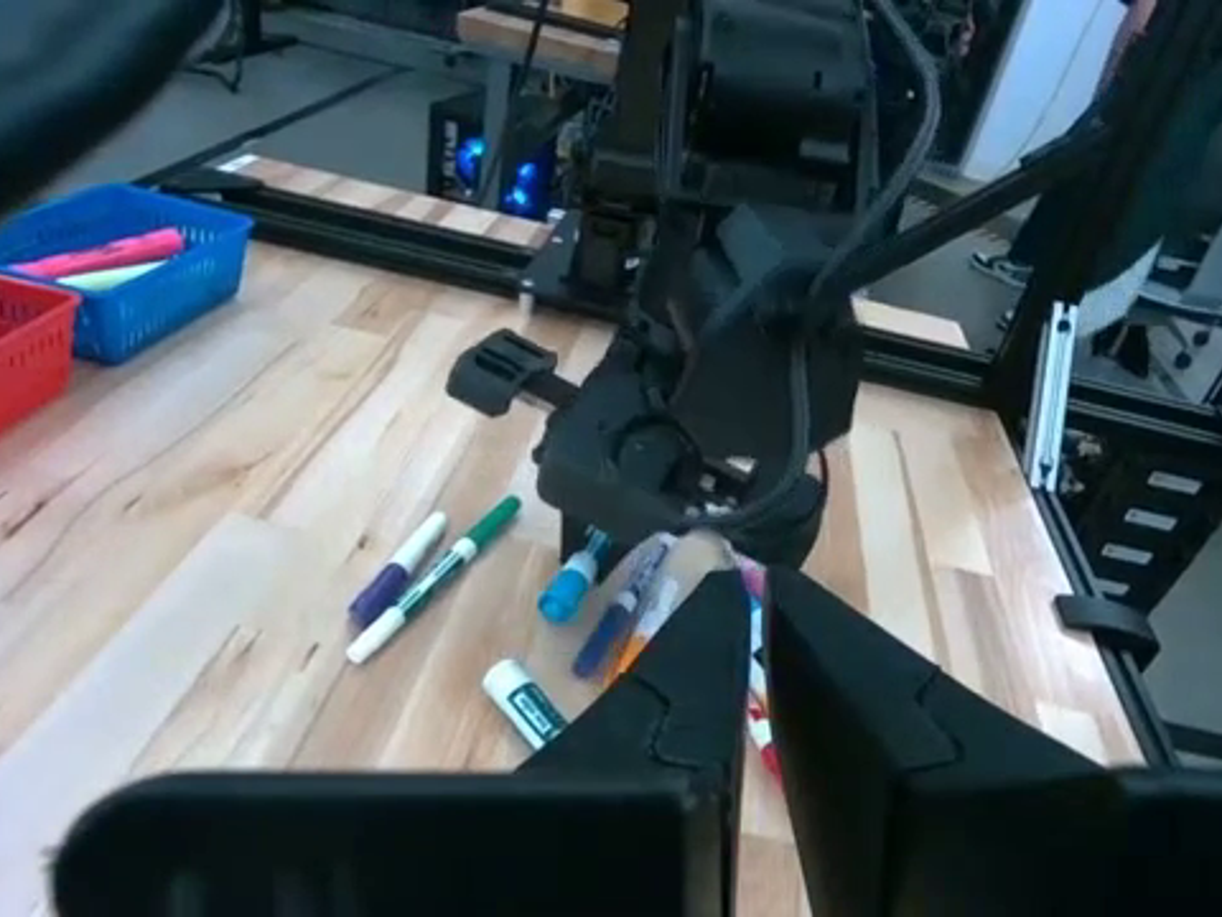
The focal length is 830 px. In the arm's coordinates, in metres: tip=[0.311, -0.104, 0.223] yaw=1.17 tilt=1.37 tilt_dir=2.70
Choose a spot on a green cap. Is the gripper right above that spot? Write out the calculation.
Green cap: at (502, 513)
Spot straight below the gripper: below the image
Error right in the image ~ -0.076 m
Error up in the image ~ 0.296 m
Image right, in the arm's axes = (cos(yaw), sin(yaw)) = (cos(1.17), sin(1.17)) = (0.390, 0.921)
Image up, in the arm's axes = (-sin(yaw), cos(yaw)) = (-0.921, 0.390)
Move = error right * image right + error up * image up = -0.076 * (0.390, 0.921) + 0.296 * (-0.921, 0.390) = (-0.302, 0.045) m
Goal = tip + move = (0.311, -0.104) + (-0.302, 0.045) = (0.009, -0.059) m
Distance to move = sqrt((-0.302)**2 + 0.045**2) = 0.305 m
Lined up (within 0.02 m)? 0.305 >= 0.02, so no
